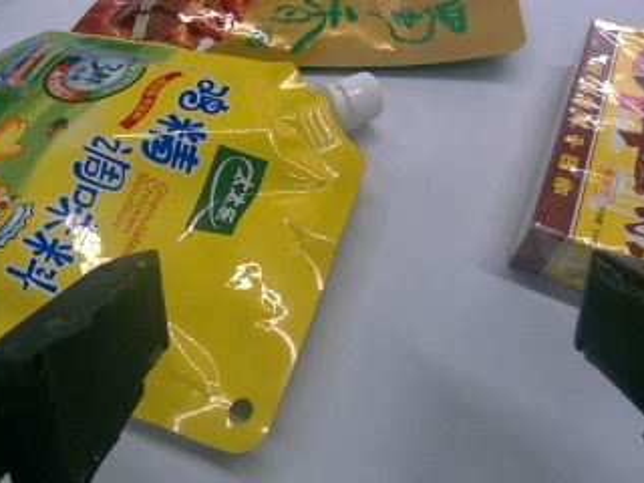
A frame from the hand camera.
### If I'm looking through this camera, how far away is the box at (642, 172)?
approx. 14.3 cm

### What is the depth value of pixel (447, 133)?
approx. 18.8 cm

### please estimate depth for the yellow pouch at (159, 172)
approx. 16.0 cm

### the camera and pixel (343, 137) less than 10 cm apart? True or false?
false

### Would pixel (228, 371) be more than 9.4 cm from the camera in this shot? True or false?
true

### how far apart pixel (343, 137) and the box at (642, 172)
approx. 10.4 cm

